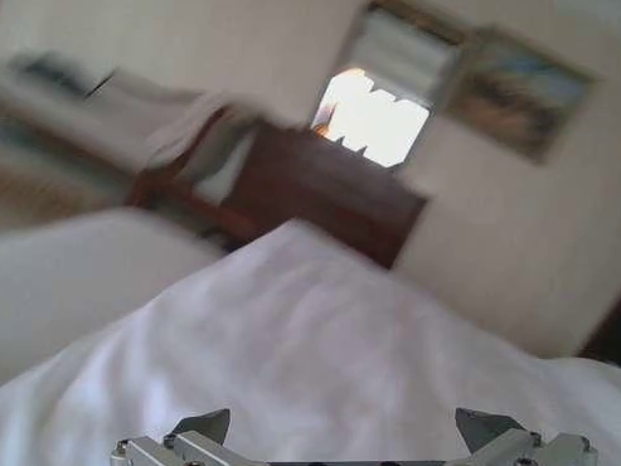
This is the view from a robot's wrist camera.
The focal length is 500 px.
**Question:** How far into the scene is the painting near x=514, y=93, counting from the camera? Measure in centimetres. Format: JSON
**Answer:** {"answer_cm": 326.9}

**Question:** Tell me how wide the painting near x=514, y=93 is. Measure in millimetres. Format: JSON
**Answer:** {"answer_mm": 799}

